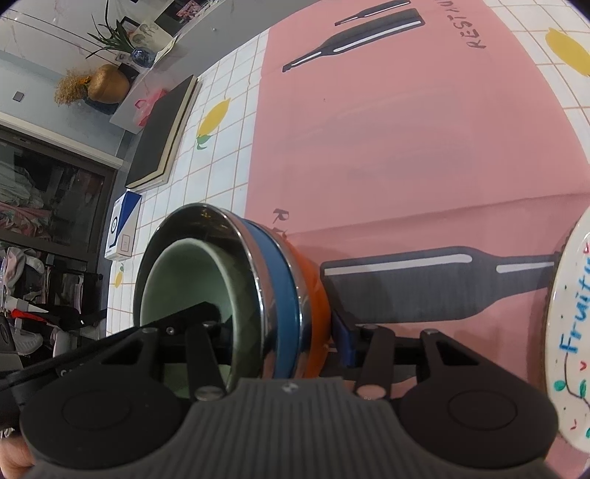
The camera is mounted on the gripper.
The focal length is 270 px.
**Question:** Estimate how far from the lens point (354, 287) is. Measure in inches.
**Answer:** Around 7.4 in.

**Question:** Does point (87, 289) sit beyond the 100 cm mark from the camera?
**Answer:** yep

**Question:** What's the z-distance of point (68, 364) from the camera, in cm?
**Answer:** It's roughly 8.3 cm from the lens.

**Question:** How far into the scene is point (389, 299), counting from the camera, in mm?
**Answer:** I'd say 171 mm.

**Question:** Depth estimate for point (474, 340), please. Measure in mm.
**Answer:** Roughly 132 mm from the viewpoint.

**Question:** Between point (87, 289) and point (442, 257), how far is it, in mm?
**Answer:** Around 2245 mm, point to point.

